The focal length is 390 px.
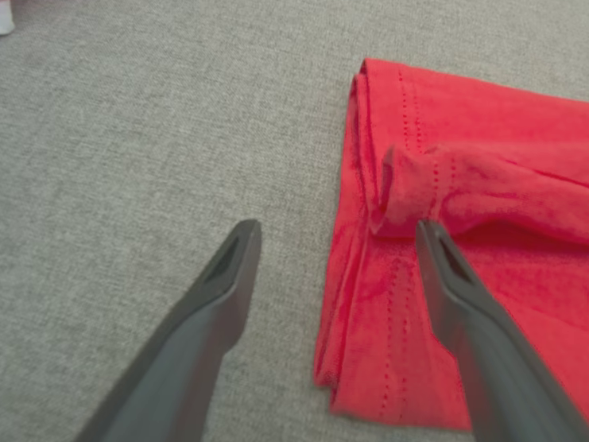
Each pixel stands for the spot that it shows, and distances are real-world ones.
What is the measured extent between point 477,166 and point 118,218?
10.6 centimetres

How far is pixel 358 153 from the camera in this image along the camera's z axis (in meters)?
0.133

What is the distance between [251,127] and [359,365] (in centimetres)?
9.2

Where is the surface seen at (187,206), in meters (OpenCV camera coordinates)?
(-0.034, -0.005, 0.127)

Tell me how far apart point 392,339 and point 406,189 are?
40mm

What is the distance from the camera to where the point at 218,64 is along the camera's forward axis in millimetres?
160

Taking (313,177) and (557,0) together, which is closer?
(313,177)

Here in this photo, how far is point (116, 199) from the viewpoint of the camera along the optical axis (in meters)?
0.126

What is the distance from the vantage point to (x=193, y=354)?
0.072 meters

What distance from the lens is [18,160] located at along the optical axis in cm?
13.0

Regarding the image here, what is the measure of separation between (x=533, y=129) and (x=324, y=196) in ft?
0.280

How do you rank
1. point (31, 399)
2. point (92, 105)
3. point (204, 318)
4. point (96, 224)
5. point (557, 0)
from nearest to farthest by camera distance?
point (204, 318) < point (31, 399) < point (96, 224) < point (92, 105) < point (557, 0)

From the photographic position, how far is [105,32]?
163mm

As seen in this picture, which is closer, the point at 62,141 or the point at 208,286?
the point at 208,286

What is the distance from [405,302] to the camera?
0.349 feet

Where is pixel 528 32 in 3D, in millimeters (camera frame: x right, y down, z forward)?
(135, -109, 206)

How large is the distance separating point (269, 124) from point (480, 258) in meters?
0.088

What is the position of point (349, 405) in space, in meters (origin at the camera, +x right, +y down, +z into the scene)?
(0.014, 0.046, 0.095)

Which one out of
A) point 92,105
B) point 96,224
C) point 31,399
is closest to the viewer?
point 31,399

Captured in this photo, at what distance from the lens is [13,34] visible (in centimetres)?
15.8

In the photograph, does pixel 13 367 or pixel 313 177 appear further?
pixel 313 177

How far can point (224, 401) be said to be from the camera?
0.104 metres

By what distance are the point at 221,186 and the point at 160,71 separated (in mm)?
60
